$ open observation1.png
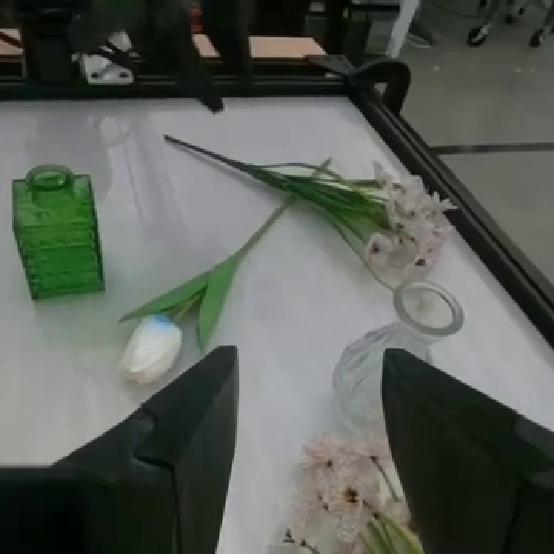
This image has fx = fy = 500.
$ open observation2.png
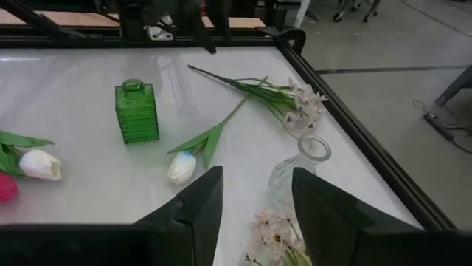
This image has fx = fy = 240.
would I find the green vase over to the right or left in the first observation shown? left
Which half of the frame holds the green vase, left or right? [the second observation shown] left
